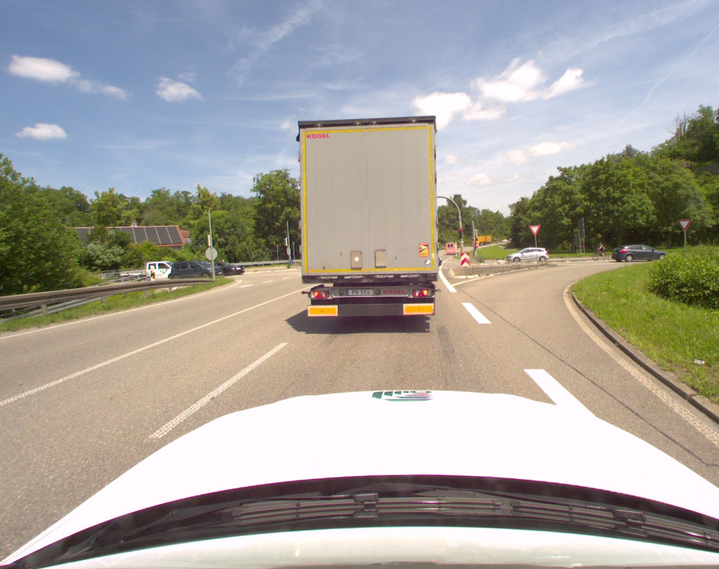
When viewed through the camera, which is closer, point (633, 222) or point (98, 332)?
point (98, 332)

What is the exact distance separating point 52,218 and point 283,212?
43.7 m

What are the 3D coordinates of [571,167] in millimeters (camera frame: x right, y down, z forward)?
(29813, -16103, 47429)

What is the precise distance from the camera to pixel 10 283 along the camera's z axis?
17.1 metres

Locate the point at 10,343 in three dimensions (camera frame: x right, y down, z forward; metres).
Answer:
(-6.45, 1.03, 7.74)

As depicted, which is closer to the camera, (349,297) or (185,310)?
(349,297)

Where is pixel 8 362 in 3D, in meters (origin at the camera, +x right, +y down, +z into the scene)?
(-5.23, 1.12, 6.27)

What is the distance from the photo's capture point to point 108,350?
22.2 feet

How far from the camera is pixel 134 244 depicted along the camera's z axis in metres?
58.0

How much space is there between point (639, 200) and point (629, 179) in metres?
2.83

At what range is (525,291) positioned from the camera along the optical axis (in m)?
12.6

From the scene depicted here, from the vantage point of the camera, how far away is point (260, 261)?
2214 inches

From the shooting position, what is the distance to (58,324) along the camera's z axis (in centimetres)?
991

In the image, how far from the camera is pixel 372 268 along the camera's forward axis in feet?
22.4

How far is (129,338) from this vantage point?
7788 millimetres

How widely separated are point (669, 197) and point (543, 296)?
4954 cm

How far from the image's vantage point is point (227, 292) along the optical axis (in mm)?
17022

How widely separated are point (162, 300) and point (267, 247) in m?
44.2

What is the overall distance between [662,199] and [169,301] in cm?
5541

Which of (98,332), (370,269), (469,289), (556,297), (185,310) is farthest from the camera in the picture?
(469,289)

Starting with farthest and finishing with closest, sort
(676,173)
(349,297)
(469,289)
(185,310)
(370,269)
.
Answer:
(676,173), (469,289), (185,310), (349,297), (370,269)

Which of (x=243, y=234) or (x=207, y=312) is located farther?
(x=243, y=234)

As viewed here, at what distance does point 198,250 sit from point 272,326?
61.8m
